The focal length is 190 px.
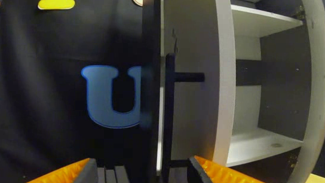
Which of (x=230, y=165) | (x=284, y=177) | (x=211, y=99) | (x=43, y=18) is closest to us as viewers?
(x=211, y=99)

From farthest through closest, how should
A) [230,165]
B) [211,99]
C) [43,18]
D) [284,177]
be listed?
[43,18] > [284,177] > [230,165] > [211,99]

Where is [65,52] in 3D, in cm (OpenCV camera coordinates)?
(-40.6, -17.8, 70.5)

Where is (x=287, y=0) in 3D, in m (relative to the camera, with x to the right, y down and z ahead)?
(0.482, -0.357, 0.527)

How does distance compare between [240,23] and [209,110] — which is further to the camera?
[240,23]

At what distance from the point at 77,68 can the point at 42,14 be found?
325 mm

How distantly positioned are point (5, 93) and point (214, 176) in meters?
0.844

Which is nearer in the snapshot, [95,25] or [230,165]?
[230,165]

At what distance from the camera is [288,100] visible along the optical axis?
605mm

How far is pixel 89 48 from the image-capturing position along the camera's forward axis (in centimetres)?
74.6

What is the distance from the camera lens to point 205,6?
16.7 cm

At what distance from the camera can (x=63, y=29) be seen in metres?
0.691

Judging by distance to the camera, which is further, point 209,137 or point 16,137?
point 16,137

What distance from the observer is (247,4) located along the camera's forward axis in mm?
714

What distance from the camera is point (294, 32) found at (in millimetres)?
542

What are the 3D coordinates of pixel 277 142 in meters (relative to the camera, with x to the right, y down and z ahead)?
(0.401, 0.213, 0.564)

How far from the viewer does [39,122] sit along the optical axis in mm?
683

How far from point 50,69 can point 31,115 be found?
0.796 feet

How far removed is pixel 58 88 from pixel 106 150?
37.8 centimetres

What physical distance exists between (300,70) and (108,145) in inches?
33.06

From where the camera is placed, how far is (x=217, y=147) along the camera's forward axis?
15.5cm

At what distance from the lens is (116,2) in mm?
770

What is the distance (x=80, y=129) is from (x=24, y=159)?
1.102 feet
